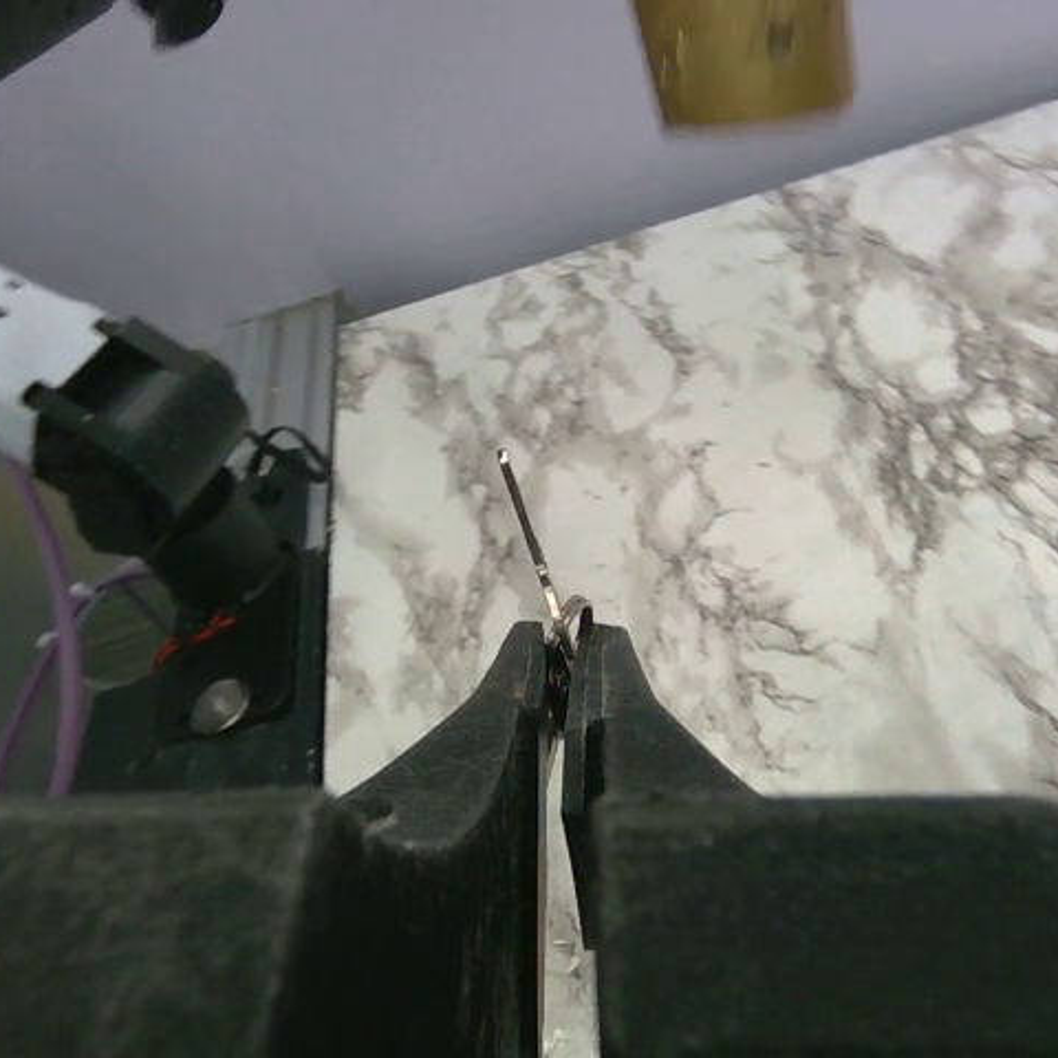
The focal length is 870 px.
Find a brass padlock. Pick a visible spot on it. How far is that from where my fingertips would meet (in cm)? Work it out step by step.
Where the fingertips would meet: pixel (570, 639), depth ≈ 14.9 cm
Brass padlock: pixel (741, 54), depth ≈ 12.2 cm
Ahead = object depth - fingertip depth = 12.2 - 14.9 = -2.7 cm
Right of the fingertips ≈ 2.5 cm
Down from the fingertips ≈ -8.6 cm
Distance = √(ahead² + right² + down²) = √((-2.7)² + 2.5² + (-8.6)²) = 9.4 cm
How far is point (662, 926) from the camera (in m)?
0.031
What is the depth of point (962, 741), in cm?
33.4
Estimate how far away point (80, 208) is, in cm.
60.3
